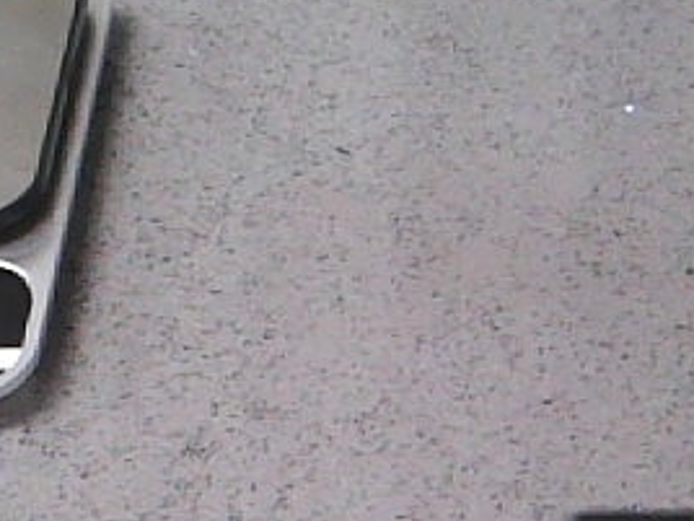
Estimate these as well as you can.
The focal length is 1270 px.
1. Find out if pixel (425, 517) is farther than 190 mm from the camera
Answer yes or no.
Yes
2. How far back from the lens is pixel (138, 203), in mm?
435
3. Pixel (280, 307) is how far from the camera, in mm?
403
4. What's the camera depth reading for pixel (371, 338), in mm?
395
